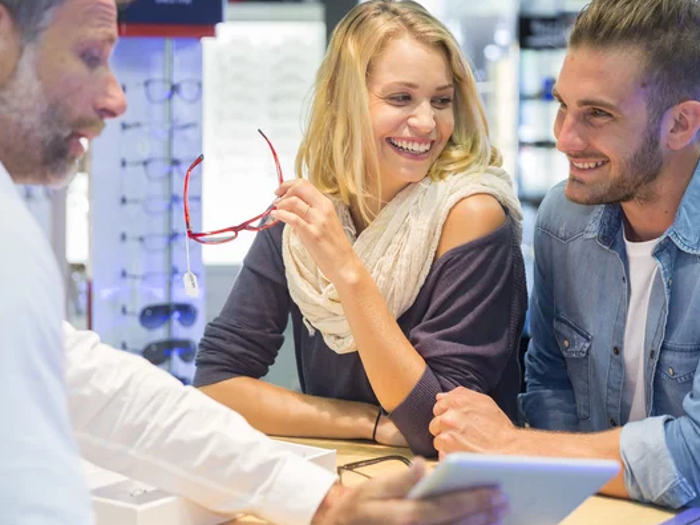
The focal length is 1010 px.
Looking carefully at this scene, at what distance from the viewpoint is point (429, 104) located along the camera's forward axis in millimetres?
2461

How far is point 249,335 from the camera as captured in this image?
2.49 metres

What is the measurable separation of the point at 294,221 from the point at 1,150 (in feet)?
3.18

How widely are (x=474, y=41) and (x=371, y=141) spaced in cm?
431

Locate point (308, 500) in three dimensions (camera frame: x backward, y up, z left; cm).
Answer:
(-162, -38, 7)

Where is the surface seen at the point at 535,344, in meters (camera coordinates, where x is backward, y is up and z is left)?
(-2.49, -0.20, -0.46)

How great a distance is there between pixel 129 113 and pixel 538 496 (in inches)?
145

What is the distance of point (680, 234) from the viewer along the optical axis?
208 cm

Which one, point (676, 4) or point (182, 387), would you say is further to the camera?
point (676, 4)

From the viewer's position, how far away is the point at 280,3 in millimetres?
6095

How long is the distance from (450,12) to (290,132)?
1.37m

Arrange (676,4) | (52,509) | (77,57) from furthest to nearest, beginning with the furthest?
(676,4) → (77,57) → (52,509)

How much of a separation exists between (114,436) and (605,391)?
1.11 meters

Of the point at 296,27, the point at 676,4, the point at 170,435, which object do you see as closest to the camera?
the point at 170,435

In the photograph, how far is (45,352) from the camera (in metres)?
1.08

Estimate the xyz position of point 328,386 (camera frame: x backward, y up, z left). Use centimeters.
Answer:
(-249, -31, 5)

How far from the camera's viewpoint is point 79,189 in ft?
22.3

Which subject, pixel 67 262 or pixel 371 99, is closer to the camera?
pixel 371 99

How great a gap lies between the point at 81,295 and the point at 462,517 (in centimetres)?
547

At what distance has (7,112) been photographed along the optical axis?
4.11 feet

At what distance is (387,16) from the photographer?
251 cm

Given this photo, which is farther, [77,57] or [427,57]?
[427,57]

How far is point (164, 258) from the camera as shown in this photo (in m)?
4.84
